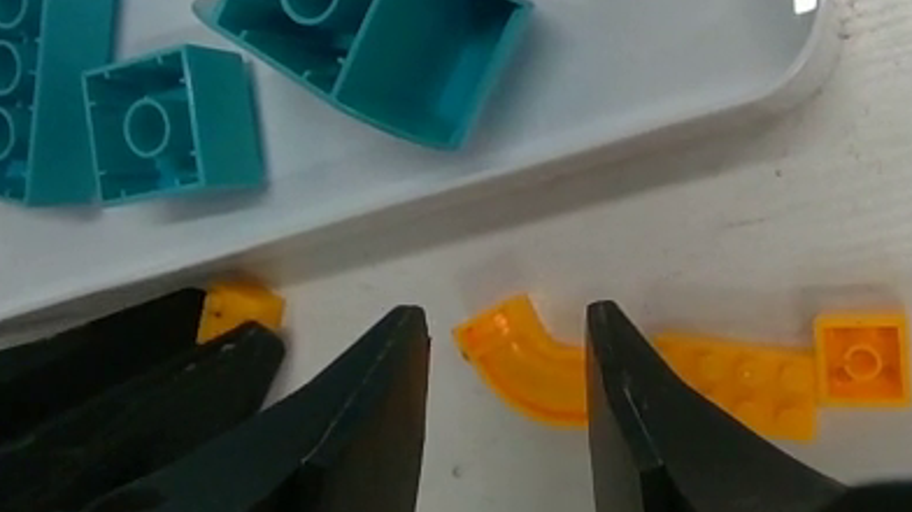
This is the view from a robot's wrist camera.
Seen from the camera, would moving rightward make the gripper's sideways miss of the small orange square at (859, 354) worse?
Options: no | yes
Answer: no
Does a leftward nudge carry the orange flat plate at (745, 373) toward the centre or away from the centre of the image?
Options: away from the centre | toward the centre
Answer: toward the centre
